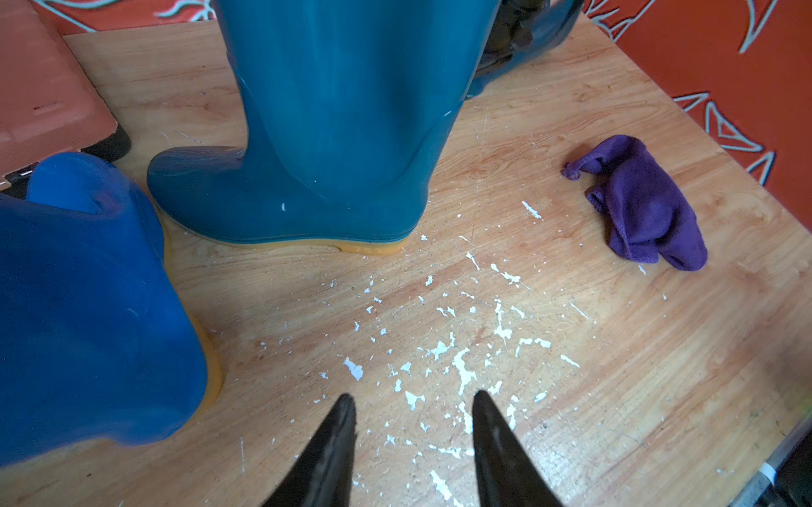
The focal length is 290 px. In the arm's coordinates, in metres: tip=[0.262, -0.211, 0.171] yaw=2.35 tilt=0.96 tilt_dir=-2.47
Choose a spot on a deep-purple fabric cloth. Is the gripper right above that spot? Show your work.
Deep-purple fabric cloth: pixel (644, 203)
Spot straight below the gripper: (382, 405)
Gap right in the picture ≈ 0.280 m
Gap up in the picture ≈ 0.184 m
Picture right, in the arm's axes = (cos(yaw), sin(yaw)) = (cos(2.35), sin(2.35)) = (-0.703, 0.711)
Picture up, in the arm's axes = (-sin(yaw), cos(yaw)) = (-0.711, -0.703)
Move = gap right × picture right + gap up × picture up = 0.280 × (-0.703, 0.711) + 0.184 × (-0.711, -0.703) = (-0.328, 0.070) m
Target = tip + move = (0.262, -0.211) + (-0.328, 0.070) = (-0.066, -0.141) m
Distance to move = √((-0.328)² + 0.070²) = 0.335 m
Lined up (within 0.02 m)? 0.335 ≥ 0.02, so no
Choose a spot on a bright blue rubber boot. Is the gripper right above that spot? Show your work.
Bright blue rubber boot: pixel (108, 365)
Spot straight below the gripper: (382, 405)
Gap right in the picture ≈ -0.132 m
Gap up in the picture ≈ 0.015 m
Picture right, in the arm's axes = (cos(yaw), sin(yaw)) = (cos(2.35), sin(2.35)) = (-0.703, 0.711)
Picture up, in the arm's axes = (-sin(yaw), cos(yaw)) = (-0.711, -0.703)
Move = gap right × picture right + gap up × picture up = -0.132 × (-0.703, 0.711) + 0.015 × (-0.711, -0.703) = (0.082, -0.104) m
Target = tip + move = (0.262, -0.211) + (0.082, -0.104) = (0.344, -0.315) m
Distance to move = √(0.082² + (-0.104)²) = 0.132 m
Lined up (within 0.02 m)? 0.132 ≥ 0.02, so no
